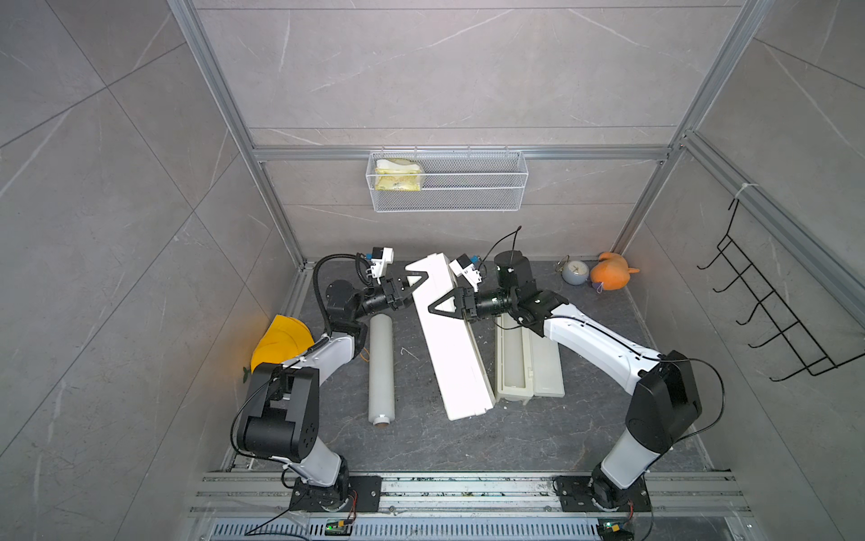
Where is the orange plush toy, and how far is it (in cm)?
(612, 271), 109.0 cm
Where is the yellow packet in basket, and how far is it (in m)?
(404, 175), 0.883 m
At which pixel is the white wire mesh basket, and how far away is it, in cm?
(415, 181), 87.8 cm
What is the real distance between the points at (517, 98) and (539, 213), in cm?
38.5
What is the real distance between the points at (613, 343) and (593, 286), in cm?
64.4
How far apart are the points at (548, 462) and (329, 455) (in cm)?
51.7
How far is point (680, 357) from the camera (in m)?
0.472
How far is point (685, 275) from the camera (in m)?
0.943
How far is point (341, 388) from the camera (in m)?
0.921
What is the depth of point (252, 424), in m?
0.462
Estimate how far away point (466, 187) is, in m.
0.897
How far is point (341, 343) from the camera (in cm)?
62.9
